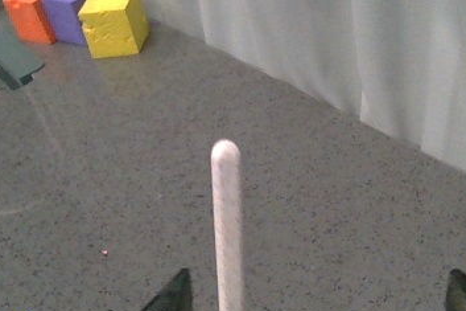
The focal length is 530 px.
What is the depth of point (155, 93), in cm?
57.6
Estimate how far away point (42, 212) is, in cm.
44.2
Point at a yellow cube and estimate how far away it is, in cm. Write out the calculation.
Position in the image: (112, 16)
Edge pixels: (83, 32), (144, 14)
Span in pixels = sqrt((144 - 83)^2 + (32 - 14)^2) = 64 px
True span: about 7.6 cm
Distance from the camera = focal length * true span / span in pixels = 530 * 7.6 / 64 = 62.9 cm
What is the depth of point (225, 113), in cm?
52.4
